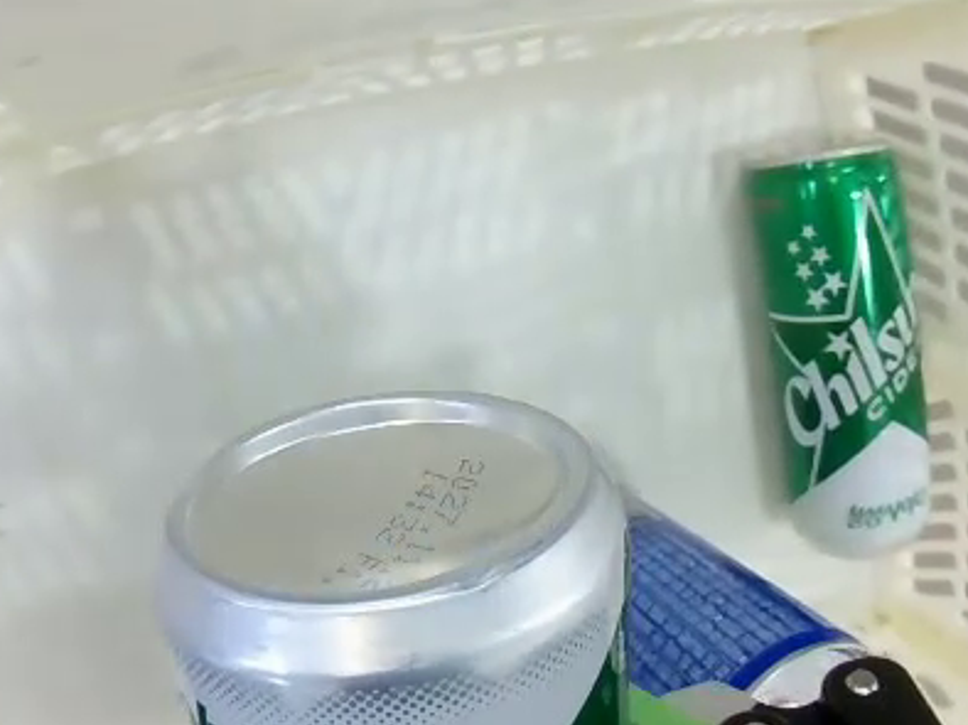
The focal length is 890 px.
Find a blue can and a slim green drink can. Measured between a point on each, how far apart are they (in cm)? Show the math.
Blue can: pixel (713, 610), depth: about 19.1 cm
Slim green drink can: pixel (391, 672), depth: about 8.0 cm
Difference in the image plane: about 8.3 cm
Depth difference = 19.1 - 8.0 = 11.1 cm
Total distance = sqrt(difference in the image plane^2 + depth difference^2) = sqrt(8.3^2 + 11.1^2) = 13.9 cm
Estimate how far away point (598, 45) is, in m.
0.262
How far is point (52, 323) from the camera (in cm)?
25.5
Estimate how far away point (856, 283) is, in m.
0.240
